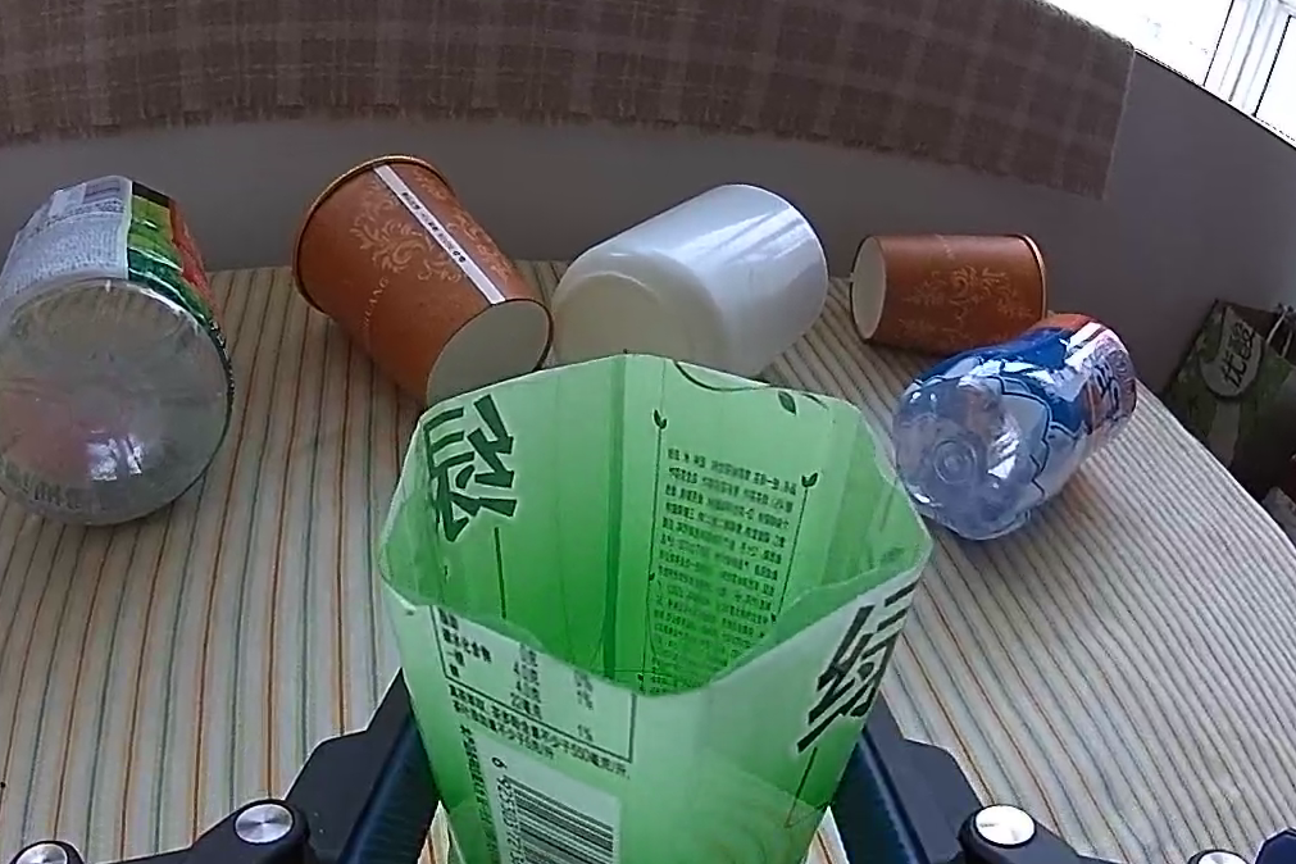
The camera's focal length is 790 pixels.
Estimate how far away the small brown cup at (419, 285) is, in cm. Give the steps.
Actual size ~ 5.6 cm
Opposite edges: (353, 339), (485, 233)
Apparent size = sqrt((485 - 353)**2 + (339 - 233)**2) = 169 px
Distance = focal length * actual size / apparent size = 790 * 5.6 / 169 = 26.2 cm
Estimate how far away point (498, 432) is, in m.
0.106
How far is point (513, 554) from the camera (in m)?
0.114
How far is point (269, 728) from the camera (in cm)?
16.9
